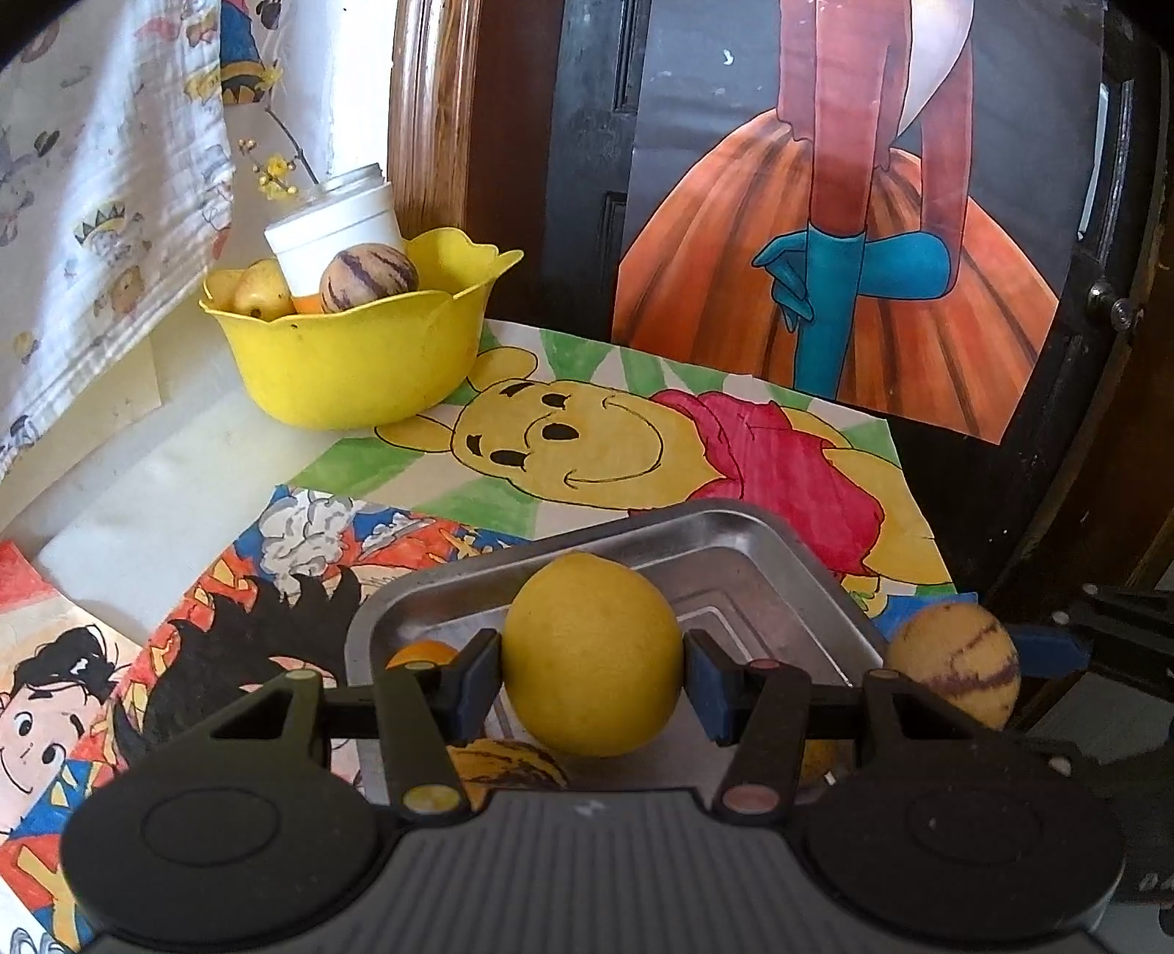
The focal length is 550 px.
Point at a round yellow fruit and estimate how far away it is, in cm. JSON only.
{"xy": [593, 654], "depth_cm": 13.7}
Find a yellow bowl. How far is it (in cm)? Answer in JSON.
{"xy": [368, 365], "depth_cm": 27.9}
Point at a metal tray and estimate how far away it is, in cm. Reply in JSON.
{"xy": [735, 574], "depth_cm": 24.9}
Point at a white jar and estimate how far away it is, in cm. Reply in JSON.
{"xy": [340, 213], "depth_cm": 24.8}
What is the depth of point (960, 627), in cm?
13.0
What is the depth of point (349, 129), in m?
0.369
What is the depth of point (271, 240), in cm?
25.3
